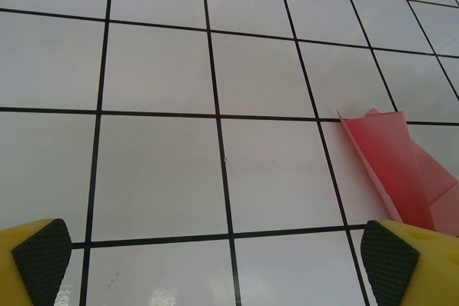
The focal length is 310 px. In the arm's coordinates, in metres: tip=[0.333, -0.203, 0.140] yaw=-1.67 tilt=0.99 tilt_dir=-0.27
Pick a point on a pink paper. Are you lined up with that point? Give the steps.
Pink paper: at (418, 192)
Spot straight below the gripper: (164, 265)
Gap right in the picture ≈ 0.212 m
Gap up in the picture ≈ 0.060 m
Picture right, in the arm's axes = (cos(yaw), sin(yaw)) = (cos(-1.67), sin(-1.67)) = (-0.099, -0.995)
Picture up, in the arm's axes = (-sin(yaw), cos(yaw)) = (0.995, -0.099)
Move = gap right * picture right + gap up * picture up = 0.212 * (-0.099, -0.995) + 0.060 * (0.995, -0.099) = (0.039, -0.217) m
Target = tip + move = (0.333, -0.203) + (0.039, -0.217) = (0.372, -0.420) m
Distance to move = sqrt(0.039^2 + (-0.217)^2) = 0.220 m
Lined up (within 0.02 m)? 0.220 >= 0.02, so no
